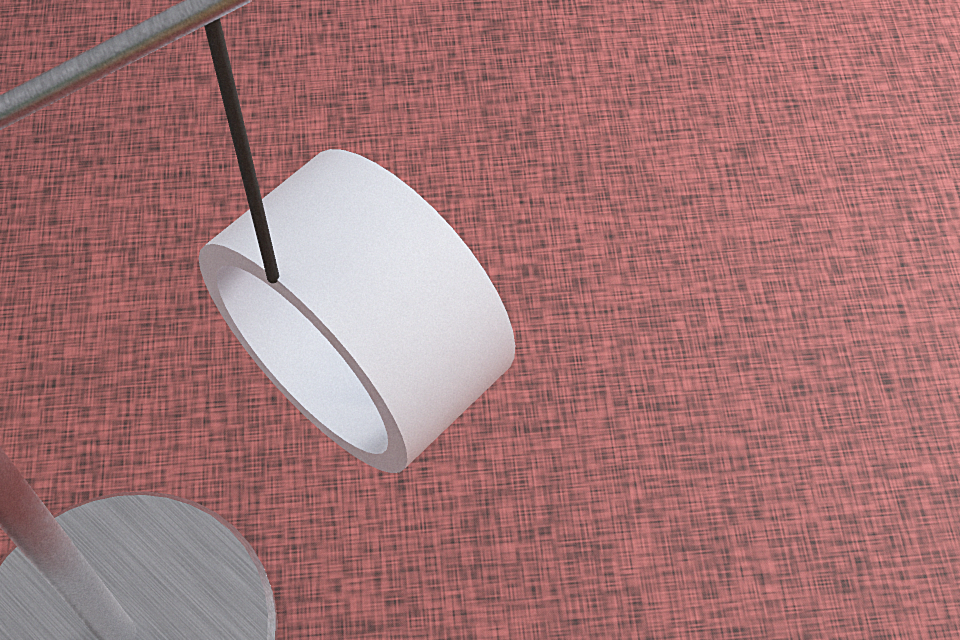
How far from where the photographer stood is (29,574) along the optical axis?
0.56 m

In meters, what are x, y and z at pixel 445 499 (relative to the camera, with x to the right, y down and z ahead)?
(-0.016, 0.084, 0.599)

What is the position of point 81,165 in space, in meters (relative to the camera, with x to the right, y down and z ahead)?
(-0.216, -0.084, 0.693)

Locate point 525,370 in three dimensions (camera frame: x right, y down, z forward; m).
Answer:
(0.023, 0.025, 0.634)

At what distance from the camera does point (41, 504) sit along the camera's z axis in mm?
428

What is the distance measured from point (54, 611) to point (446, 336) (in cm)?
28.4

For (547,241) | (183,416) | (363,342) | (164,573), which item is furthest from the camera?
(547,241)

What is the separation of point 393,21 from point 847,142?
0.881 ft

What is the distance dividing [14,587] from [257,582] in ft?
0.35

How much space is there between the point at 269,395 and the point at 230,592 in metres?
0.10

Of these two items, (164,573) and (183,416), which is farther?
(183,416)

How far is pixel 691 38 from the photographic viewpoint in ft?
2.44

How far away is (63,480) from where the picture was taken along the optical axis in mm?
601

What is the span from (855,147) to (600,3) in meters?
0.17

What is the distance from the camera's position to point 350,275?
358mm

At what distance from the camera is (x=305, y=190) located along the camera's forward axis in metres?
0.38

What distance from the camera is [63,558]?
0.46m

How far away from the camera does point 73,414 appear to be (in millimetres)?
618

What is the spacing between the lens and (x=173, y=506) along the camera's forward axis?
0.58 meters

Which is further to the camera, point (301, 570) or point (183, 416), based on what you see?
point (183, 416)

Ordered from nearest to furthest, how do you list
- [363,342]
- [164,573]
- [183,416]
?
[363,342]
[164,573]
[183,416]

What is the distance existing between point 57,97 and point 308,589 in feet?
1.15

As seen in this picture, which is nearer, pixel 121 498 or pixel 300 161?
pixel 121 498
